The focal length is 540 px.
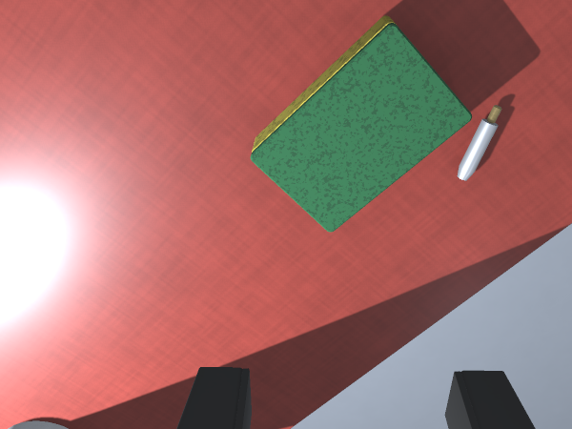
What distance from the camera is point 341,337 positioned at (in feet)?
1.43

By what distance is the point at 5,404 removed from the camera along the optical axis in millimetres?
488

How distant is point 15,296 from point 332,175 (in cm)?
27.4

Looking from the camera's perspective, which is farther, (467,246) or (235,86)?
(467,246)

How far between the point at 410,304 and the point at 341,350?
70 mm

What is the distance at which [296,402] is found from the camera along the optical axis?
473 millimetres

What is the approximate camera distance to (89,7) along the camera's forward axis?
326 mm

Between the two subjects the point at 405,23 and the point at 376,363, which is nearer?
the point at 405,23

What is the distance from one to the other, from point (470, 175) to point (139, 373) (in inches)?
12.32

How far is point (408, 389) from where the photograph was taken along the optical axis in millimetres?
1598

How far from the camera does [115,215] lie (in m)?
0.39

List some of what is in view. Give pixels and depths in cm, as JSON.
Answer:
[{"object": "plug", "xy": [479, 144], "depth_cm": 34.5}, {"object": "sponge", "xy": [359, 127], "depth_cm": 31.8}]

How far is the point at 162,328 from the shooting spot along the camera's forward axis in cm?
44.0

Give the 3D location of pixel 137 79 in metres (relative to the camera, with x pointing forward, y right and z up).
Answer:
(0.346, -0.093, 0.085)

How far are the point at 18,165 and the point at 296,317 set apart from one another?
0.23 metres

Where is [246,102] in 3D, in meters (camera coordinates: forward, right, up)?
(0.349, -0.025, 0.072)

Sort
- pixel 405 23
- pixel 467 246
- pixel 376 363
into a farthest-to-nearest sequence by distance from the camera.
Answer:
pixel 376 363 > pixel 467 246 > pixel 405 23

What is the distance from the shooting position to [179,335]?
44.2 cm
